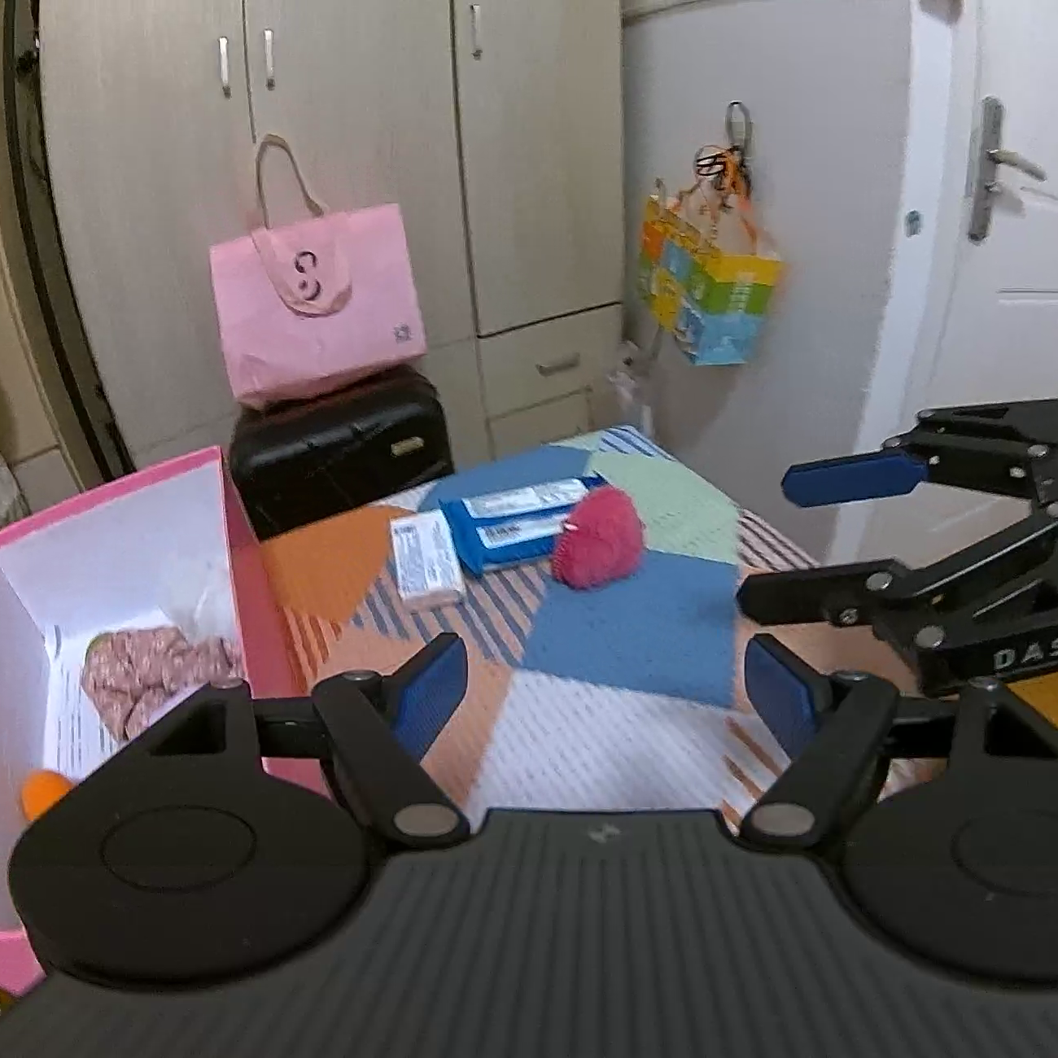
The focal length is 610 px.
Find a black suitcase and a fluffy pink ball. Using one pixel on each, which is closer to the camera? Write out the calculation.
Black suitcase: at (342, 448), depth ≈ 85.1 cm
Fluffy pink ball: at (600, 538), depth ≈ 37.0 cm
Depths: 37.0 < 85.1
Answer: fluffy pink ball
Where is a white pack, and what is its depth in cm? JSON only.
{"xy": [427, 562], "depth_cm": 38.1}
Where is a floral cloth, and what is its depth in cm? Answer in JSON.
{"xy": [155, 668], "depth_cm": 26.7}
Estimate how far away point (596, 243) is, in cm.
117.4
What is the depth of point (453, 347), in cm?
112.2
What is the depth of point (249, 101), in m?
0.67
